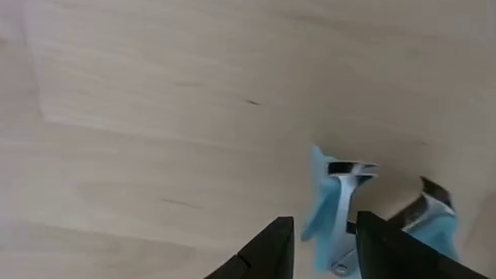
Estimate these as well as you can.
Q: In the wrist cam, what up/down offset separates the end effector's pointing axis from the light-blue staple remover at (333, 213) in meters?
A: 0.005 meters up
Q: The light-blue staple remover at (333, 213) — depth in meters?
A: About 0.108 meters
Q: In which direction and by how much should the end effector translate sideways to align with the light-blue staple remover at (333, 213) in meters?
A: 0.003 meters to the right
